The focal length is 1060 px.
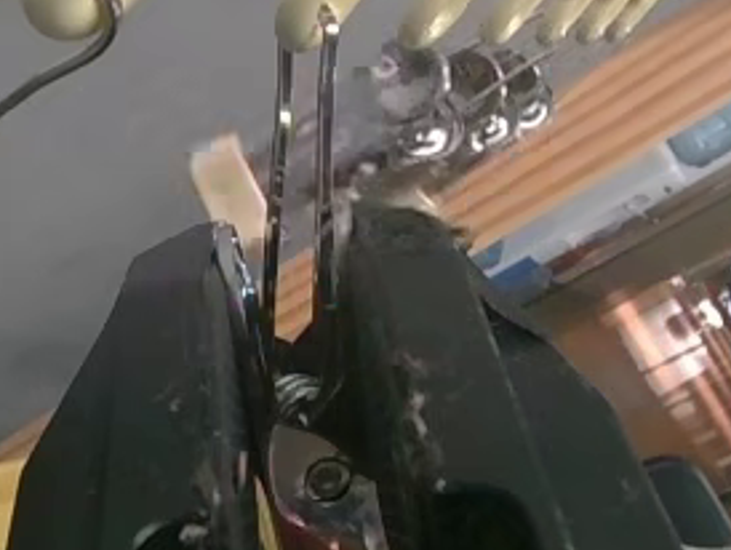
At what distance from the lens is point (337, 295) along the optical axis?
95 millimetres

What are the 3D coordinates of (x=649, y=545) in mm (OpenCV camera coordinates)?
(17, 16, 67)

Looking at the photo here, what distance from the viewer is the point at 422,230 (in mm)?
95

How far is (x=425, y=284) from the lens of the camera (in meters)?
0.085

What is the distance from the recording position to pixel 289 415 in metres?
0.096

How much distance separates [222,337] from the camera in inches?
3.23

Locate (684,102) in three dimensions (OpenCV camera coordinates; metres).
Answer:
(0.130, -0.072, 0.453)

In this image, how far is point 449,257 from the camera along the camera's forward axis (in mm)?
90

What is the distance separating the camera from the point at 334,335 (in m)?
0.096

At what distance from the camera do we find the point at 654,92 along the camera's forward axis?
451mm

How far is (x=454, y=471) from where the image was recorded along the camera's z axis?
6.7cm
